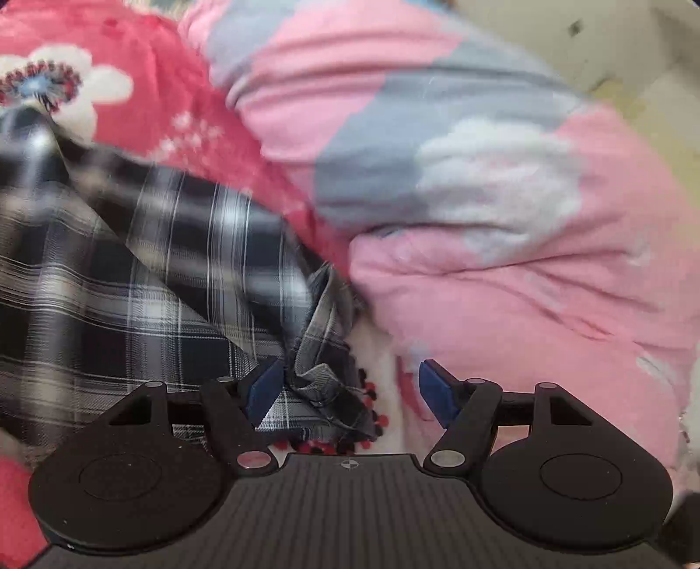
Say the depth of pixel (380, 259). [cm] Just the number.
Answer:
28.7
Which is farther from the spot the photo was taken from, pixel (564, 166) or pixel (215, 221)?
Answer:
pixel (215, 221)
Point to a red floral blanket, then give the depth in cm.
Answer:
(145, 100), 25.5 cm
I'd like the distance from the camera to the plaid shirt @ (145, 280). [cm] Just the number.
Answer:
16.6
